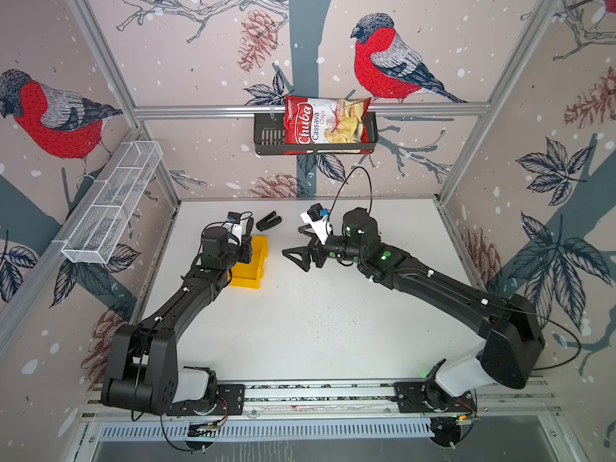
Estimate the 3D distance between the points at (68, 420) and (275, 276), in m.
0.645
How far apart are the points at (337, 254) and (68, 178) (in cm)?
69.8
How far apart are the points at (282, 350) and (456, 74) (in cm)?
101.3
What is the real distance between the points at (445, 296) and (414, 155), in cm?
76.9
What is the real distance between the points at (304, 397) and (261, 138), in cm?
80.0
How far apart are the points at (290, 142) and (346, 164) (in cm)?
33.7
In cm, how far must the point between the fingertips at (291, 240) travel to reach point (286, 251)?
5.7
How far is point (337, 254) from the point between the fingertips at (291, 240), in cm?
14.0
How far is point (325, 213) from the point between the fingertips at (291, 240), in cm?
14.8
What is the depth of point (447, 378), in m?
0.612
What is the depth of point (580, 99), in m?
0.650
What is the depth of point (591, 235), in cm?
64.1
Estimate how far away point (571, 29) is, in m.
0.675
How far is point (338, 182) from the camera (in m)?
1.218
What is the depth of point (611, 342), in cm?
60.6
